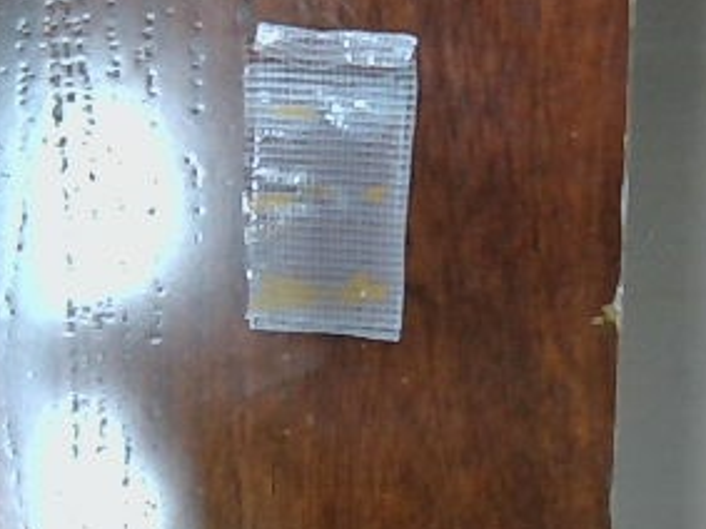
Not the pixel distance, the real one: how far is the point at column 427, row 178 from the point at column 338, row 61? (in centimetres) 2.9 centimetres
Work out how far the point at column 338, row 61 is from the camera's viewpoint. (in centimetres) 22.6 centimetres
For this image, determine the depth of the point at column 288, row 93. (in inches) 9.0 inches
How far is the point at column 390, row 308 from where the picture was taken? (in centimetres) 23.7 centimetres
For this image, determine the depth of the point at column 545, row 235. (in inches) 9.2 inches
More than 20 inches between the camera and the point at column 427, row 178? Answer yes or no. No
